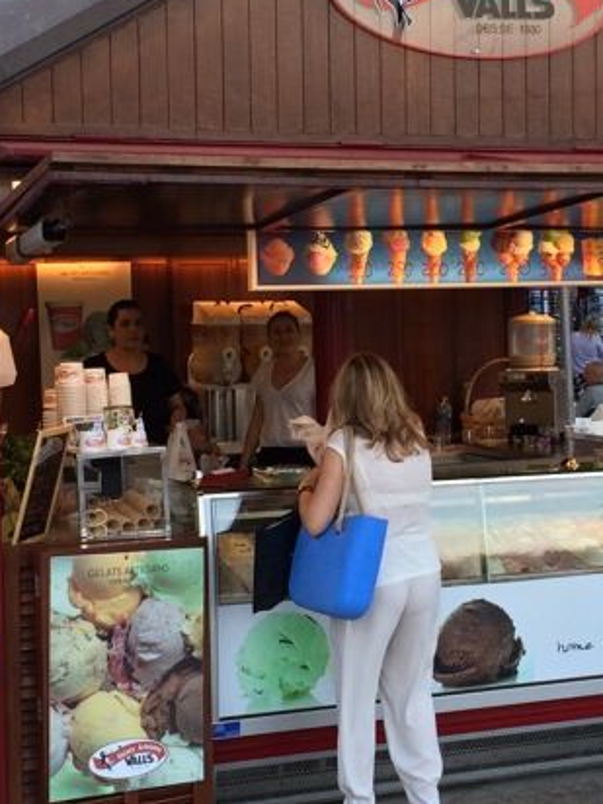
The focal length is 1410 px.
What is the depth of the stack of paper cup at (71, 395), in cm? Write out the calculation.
Opposite edges: (67, 361), (74, 420)
Real span ~ 22.4 cm
Span in pixels = sqrt((74 - 67)**2 + (420 - 361)**2) = 59 px
Depth = focal length * real span / span in pixels = 1410 * 22.4 / 59 = 535.3 cm
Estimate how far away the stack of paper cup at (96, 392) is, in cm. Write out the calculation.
Opposite edges: (95, 369), (97, 416)
Real span ~ 18.2 cm
Span in pixels = sqrt((97 - 95)**2 + (416 - 369)**2) = 47 px
Depth = focal length * real span / span in pixels = 1410 * 18.2 / 47 = 546.0 cm
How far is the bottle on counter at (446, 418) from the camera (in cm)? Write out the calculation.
Opposite edges: (446, 395), (443, 448)
Real span ~ 33.1 cm
Span in pixels = sqrt((446 - 443)**2 + (448 - 395)**2) = 53 px
Depth = focal length * real span / span in pixels = 1410 * 33.1 / 53 = 880.6 cm
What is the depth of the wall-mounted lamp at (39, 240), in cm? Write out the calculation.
Opposite edges: (5, 255), (67, 225)
Real span ~ 25.1 cm
Span in pixels = sqrt((67 - 5)**2 + (255 - 225)**2) = 69 px
Depth = focal length * real span / span in pixels = 1410 * 25.1 / 69 = 512.9 cm
